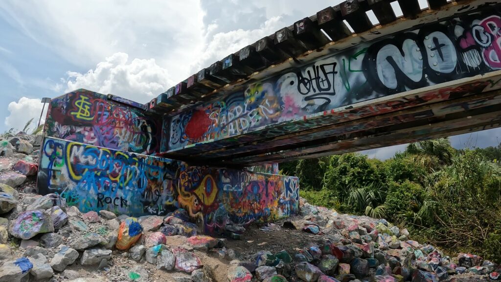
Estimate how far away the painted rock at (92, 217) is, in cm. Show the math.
Opposite edges: (81, 217), (99, 217)
Actual size ≈ 34.3 cm
Size in the image = 99 − 81 = 18 px
Focal length ≈ 270 px
Depth = focal length × actual size / size in the image = 270 × 34.3 / 18 = 514.5 cm
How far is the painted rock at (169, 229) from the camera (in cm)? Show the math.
Opposite edges: (160, 228), (177, 232)
Actual size ≈ 38.9 cm
Size in the image = √((177 − 160)² + (232 − 228)²) = 17 px
Depth = focal length × actual size / size in the image = 270 × 38.9 / 17 = 617.8 cm
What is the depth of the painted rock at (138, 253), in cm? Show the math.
Opposite edges: (128, 251), (145, 251)
Actual size ≈ 28.1 cm
Size in the image = 145 − 128 = 17 px
Depth = focal length × actual size / size in the image = 270 × 28.1 / 17 = 446.3 cm
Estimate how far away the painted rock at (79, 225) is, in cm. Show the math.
Opposite edges: (68, 220), (88, 229)
Actual size ≈ 36.8 cm
Size in the image = √((88 − 68)² + (229 − 220)²) = 22 px
Depth = focal length × actual size / size in the image = 270 × 36.8 / 22 = 451.6 cm
